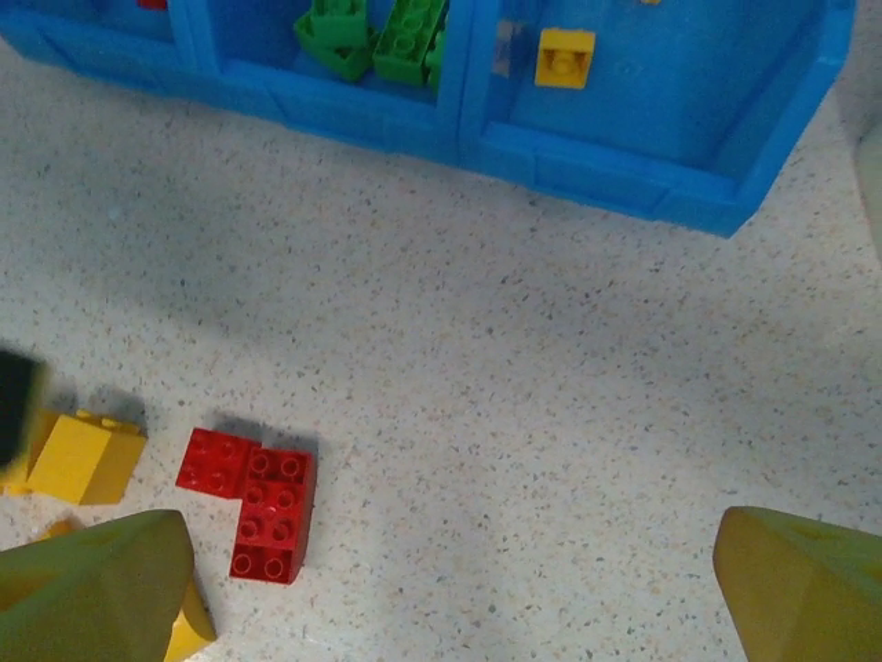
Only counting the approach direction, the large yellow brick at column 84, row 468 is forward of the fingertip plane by 14.3 centimetres.
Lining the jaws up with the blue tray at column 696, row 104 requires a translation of 15.6 centimetres right and 5.5 centimetres up.
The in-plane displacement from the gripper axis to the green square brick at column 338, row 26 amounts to 6.4 centimetres left and 9.6 centimetres up.
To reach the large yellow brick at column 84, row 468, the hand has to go left.
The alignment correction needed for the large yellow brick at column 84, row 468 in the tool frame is 18.3 centimetres left and 10.7 centimetres down.
